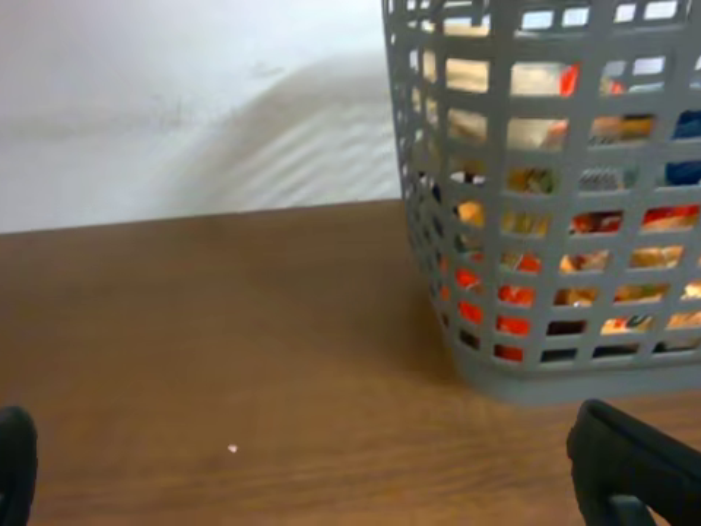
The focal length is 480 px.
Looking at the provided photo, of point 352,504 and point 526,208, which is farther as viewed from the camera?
point 352,504

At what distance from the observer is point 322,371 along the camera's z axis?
35.6 cm

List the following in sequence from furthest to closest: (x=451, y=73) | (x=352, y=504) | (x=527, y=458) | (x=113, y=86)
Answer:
(x=113, y=86) > (x=527, y=458) > (x=352, y=504) > (x=451, y=73)

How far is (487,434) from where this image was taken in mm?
301

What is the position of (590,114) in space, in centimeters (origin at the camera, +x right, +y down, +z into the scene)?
(9.8, -6.0, 19.6)

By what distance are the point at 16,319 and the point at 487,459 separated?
16.95 inches

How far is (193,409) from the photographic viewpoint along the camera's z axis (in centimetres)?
32.9

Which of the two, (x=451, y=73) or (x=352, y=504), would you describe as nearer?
(x=451, y=73)

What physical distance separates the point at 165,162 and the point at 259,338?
30.4 cm

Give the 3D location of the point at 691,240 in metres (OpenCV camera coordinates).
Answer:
(0.166, -0.011, 0.235)

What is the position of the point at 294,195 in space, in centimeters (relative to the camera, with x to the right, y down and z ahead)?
(-7.4, -8.8, 61.6)

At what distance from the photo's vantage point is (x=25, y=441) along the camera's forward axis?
0.09 meters

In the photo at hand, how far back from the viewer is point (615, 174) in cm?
21.6

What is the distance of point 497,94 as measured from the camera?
0.20 meters

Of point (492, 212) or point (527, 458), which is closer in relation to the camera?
point (492, 212)

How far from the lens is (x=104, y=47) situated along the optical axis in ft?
1.68

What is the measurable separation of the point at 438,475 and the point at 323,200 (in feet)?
1.35

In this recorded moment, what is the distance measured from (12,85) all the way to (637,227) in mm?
624

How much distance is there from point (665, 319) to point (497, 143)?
0.15 m

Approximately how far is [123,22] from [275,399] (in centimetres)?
43.9

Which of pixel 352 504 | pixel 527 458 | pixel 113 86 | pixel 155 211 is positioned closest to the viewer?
pixel 352 504

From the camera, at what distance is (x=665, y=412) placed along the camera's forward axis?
31.0 cm

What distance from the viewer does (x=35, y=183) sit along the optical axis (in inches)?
22.63
